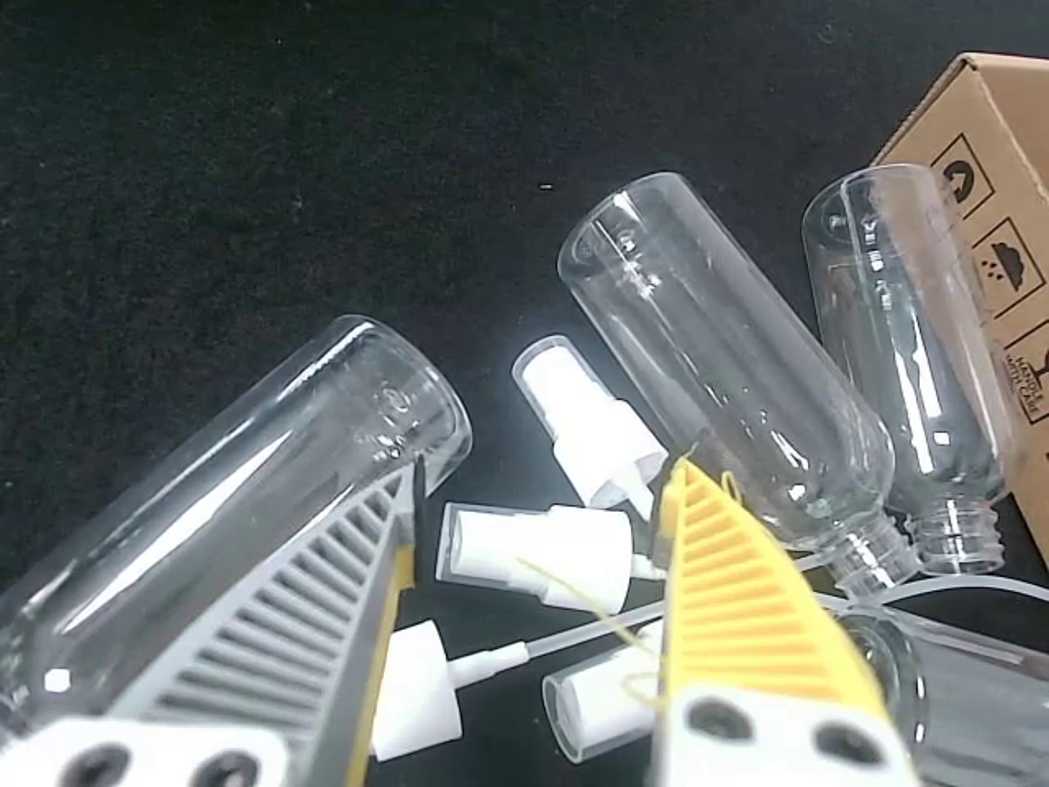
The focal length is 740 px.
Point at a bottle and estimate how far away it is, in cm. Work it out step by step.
Location: (744, 392)
Edges: (594, 210), (895, 584)
Apparent size = √((895 − 594)² + (584 − 210)²) = 480 px
Physical size ≈ 11.4 cm
Distance = focal length × physical size / apparent size = 740 × 11.4 / 480 = 17.6 cm
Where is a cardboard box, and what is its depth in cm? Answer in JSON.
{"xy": [977, 130], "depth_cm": 21.5}
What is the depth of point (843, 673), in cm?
8.7
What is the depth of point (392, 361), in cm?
17.0
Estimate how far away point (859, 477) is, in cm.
16.8
